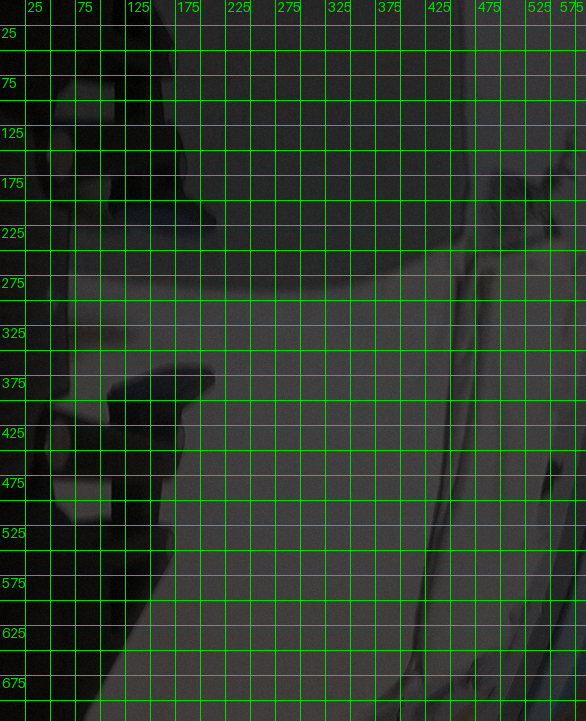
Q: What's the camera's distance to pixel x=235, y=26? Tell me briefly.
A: Pixel x=235, y=26 has a depth from the camera of 22.1 centimetres.
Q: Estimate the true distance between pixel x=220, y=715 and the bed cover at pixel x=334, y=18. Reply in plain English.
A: Straight-line distance, pixel x=220, y=715 to the bed cover at pixel x=334, y=18: 50.7 centimetres.
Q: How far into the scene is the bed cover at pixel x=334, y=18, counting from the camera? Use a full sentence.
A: The camera sees the bed cover at pixel x=334, y=18 at a depth of 25.1 centimetres.
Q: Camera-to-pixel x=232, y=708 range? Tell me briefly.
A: Pixel x=232, y=708 has a depth from the camera of 32.7 centimetres.
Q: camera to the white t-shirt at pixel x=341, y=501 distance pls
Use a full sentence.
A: The image puts the white t-shirt at pixel x=341, y=501 at a depth of 33.6 centimetres.
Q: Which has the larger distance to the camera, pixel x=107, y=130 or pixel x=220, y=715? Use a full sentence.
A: Ranking pixel x=107, y=130 and pixel x=220, y=715 by depth, the farther comes out as pixel x=220, y=715.
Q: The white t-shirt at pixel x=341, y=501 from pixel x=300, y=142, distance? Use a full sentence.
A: The direct distance between the white t-shirt at pixel x=341, y=501 and pixel x=300, y=142 works out to 23.4 centimetres.
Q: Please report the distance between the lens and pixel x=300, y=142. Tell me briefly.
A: The camera is separated from pixel x=300, y=142 by 26.0 centimetres.
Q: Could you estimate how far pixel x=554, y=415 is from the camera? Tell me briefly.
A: The distance between the lens and pixel x=554, y=415 is 51.0 centimetres.
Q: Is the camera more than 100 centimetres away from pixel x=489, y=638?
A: Nope
